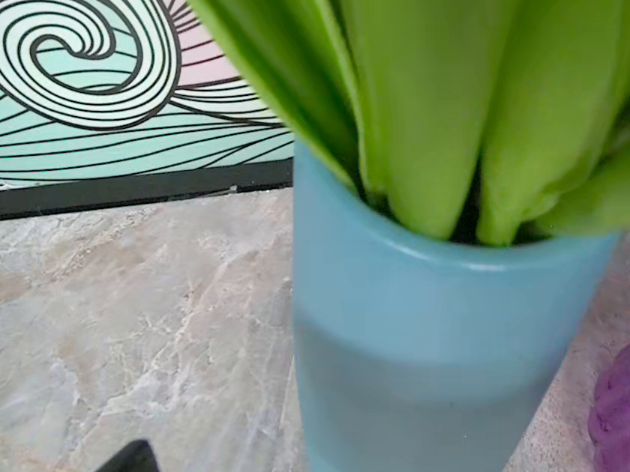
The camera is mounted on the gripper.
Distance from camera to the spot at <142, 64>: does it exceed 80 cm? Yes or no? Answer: no
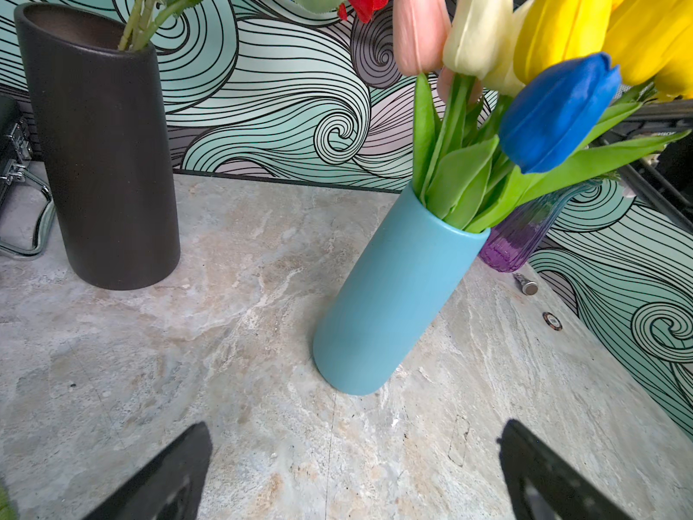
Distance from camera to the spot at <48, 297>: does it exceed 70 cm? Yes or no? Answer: no
